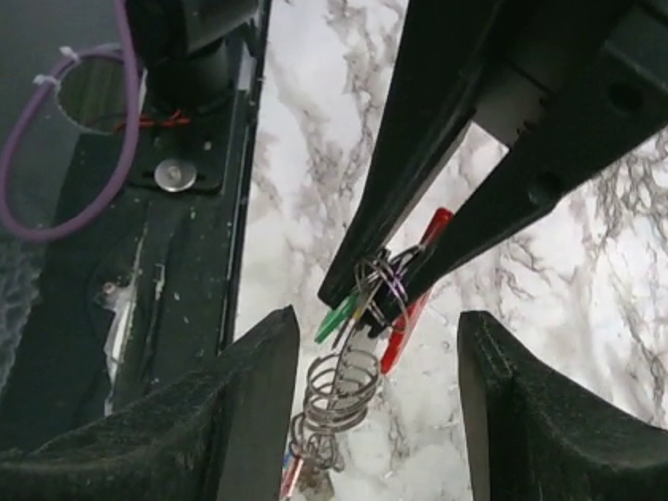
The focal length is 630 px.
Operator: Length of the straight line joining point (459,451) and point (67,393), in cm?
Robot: 24.9 cm
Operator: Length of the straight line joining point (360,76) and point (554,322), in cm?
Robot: 27.4 cm
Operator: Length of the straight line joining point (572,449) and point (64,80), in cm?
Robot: 54.9 cm
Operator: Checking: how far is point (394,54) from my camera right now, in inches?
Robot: 22.7 in
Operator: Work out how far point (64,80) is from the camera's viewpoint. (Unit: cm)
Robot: 52.9 cm
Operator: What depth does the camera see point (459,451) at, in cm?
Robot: 40.1 cm
